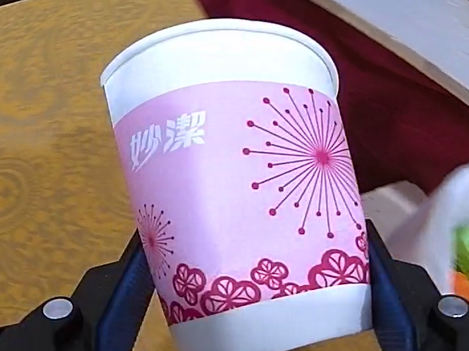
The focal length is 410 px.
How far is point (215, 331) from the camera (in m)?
0.083
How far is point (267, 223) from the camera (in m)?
0.089
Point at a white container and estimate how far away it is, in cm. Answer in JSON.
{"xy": [257, 278], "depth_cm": 8.3}
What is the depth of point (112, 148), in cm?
32.2
